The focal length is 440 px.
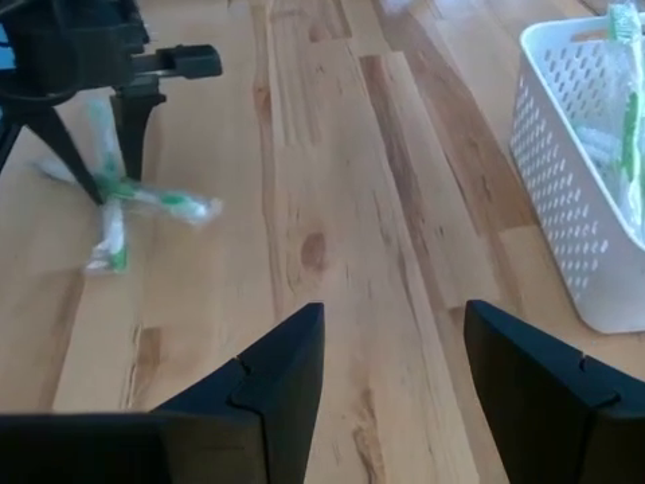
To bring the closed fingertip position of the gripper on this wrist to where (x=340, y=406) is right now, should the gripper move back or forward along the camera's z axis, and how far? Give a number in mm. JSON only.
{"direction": "forward", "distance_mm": 123}

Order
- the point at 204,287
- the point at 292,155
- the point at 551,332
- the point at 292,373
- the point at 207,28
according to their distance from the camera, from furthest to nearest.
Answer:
the point at 207,28, the point at 292,155, the point at 204,287, the point at 551,332, the point at 292,373

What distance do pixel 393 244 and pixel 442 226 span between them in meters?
0.037

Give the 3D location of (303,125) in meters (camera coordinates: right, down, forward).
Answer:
(-0.015, -0.098, 0.368)

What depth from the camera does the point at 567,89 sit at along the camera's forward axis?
0.302 m

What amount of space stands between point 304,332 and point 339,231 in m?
0.216

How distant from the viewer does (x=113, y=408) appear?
0.247 metres

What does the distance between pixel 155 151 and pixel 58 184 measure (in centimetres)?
7.6

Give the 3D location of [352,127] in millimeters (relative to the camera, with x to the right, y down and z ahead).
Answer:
(26, -95, 360)

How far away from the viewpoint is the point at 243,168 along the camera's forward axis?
1.137 ft

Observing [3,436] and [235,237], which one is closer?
[3,436]

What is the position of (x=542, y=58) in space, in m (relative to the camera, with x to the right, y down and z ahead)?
(0.150, -0.125, 0.284)

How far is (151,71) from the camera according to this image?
294 mm

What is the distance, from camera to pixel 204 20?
1.610 ft

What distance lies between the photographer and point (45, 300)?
0.967ft

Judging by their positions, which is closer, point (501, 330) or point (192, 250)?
point (501, 330)

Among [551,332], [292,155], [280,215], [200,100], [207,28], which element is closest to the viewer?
[551,332]

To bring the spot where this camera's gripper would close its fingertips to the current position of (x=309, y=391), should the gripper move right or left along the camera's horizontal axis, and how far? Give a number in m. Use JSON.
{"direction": "left", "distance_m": 0.022}

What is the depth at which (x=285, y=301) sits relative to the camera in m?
0.272

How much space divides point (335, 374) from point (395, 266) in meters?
0.078

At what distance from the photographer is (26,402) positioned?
256mm

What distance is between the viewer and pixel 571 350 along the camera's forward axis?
7.2 cm

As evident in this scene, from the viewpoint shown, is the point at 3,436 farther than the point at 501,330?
No

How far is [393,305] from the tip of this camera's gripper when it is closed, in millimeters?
156

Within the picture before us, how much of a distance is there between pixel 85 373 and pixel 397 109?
0.967ft

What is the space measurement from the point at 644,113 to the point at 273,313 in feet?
0.819

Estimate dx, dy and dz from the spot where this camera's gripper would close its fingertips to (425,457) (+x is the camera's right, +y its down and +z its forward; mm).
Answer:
(31, 88, 103)
